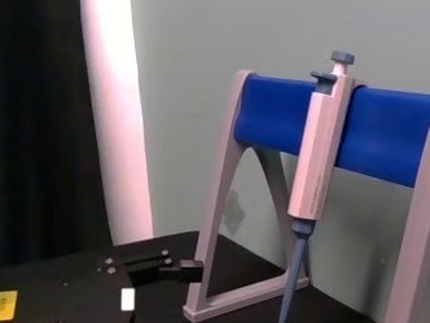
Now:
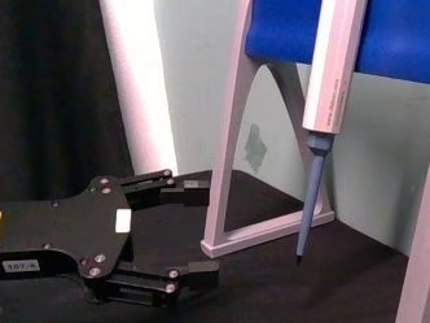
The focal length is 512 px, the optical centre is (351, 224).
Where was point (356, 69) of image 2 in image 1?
[336, 164]
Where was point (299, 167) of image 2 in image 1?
[277, 235]
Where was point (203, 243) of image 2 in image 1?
[186, 308]
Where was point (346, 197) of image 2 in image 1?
[320, 266]
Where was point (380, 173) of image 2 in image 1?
[353, 245]
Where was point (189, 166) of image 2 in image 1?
[166, 229]
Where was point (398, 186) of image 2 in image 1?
[369, 258]
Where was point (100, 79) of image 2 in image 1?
[83, 141]
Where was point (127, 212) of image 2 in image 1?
[131, 290]
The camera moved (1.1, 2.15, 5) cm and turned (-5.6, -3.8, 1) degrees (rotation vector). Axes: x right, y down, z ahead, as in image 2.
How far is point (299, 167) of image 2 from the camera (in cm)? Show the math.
Same point in image 1: (277, 235)
Lens distortion: small
Corrected for the turn = (277, 235) rotated by (5.6, 3.8, -1) degrees = (311, 186)
Parallax in y = 186 - 167 = 19 px
Pixels from centre = 186 - 224 = -38 px
Depth = (focal length · move down - pixels from centre · move ahead) / parallax = (512 · 2.15 - (-38) · 5) / 19 = (1100.8 - (-190)) / 19 = 1290.8 / 19 = 67.9 cm
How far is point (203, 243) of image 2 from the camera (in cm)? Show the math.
Same point in image 1: (186, 308)
Lens distortion: small
Corrected for the turn = (186, 308) rotated by (5.6, 3.8, -1) degrees = (225, 259)
Parallax in x = 225 - 203 = 22 px
Pixels from centre = 225 - 351 = -126 px
Depth = (focal length · move right - pixels from centre · move ahead) / parallax = (512 · 1.1 - (-126) · 5) / 22 = (563.2 - (-630)) / 22 = 1193.2 / 22 = 54.2 cm
